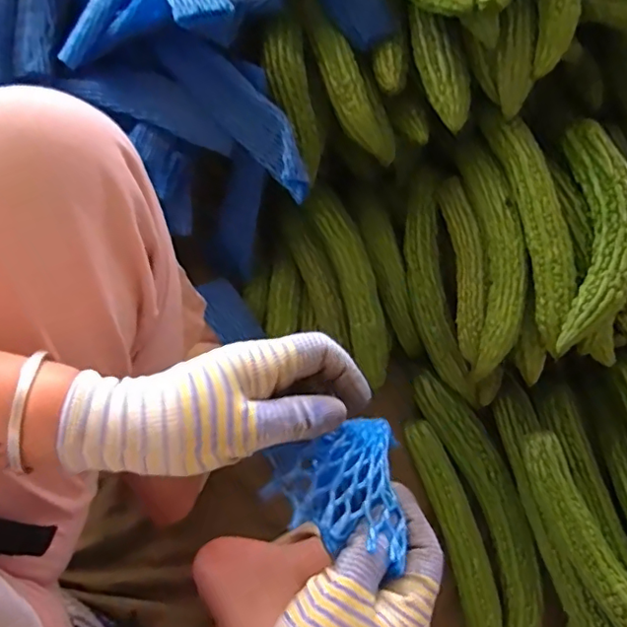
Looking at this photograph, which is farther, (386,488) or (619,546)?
(619,546)

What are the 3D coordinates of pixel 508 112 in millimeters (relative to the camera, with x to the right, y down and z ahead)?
(200, -204, 589)

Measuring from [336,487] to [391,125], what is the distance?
471 mm

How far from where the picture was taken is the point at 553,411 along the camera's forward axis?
2.029 feet

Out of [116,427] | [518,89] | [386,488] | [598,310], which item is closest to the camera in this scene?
[116,427]

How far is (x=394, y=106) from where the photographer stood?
0.650 meters

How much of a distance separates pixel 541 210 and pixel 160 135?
40.8 centimetres

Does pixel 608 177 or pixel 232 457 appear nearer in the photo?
pixel 232 457

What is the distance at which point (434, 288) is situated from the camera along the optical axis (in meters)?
0.653

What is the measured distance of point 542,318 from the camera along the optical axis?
0.556 meters

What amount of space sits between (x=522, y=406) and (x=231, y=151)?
0.443 meters

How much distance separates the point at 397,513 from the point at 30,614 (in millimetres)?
230

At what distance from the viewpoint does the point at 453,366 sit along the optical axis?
0.646 m

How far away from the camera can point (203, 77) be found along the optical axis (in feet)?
2.023

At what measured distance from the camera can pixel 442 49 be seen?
601 millimetres

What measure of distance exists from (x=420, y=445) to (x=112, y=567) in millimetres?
375

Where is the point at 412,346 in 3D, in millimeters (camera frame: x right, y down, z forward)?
(121, 41, 677)

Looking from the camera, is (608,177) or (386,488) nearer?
(386,488)

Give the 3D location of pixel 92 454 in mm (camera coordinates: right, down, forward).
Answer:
(-107, 69, 268)

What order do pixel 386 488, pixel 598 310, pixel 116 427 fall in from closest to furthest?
pixel 116 427
pixel 386 488
pixel 598 310

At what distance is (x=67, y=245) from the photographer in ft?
1.114

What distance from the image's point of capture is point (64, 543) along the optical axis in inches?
16.64

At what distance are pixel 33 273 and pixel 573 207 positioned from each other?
1.656 ft
